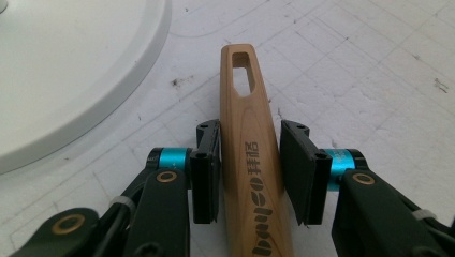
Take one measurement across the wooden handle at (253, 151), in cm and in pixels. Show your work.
Real size: about 1.9 cm
Edge pixels: (222, 156), (277, 148)
Size in the image = sqrt((277 - 222)^2 + (156 - 148)^2) = 56 px
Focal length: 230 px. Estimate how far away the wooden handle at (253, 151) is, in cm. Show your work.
Distance from the camera = focal length * real size / size in the image = 230 * 1.9 / 56 = 7.8 cm
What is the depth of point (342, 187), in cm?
6.7
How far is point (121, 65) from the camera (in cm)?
12.4
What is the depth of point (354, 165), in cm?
7.4
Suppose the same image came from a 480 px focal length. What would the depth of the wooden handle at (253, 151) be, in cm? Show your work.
Distance from the camera = focal length * real size / size in the image = 480 * 1.9 / 56 = 16.3 cm
